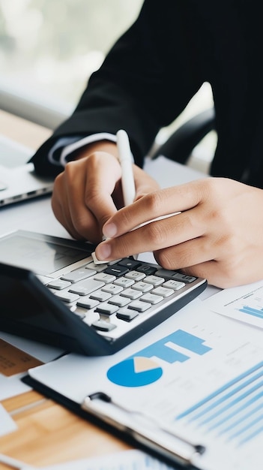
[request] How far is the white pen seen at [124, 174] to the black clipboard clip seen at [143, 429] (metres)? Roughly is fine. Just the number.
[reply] 0.32
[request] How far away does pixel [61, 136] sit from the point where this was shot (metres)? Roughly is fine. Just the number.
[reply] 1.07
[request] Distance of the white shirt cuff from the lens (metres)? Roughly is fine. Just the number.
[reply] 1.06
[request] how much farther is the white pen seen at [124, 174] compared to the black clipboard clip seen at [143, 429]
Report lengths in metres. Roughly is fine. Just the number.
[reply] 0.25
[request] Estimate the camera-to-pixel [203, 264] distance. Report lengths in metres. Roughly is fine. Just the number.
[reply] 0.80
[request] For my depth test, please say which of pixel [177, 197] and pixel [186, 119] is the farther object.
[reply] pixel [186, 119]
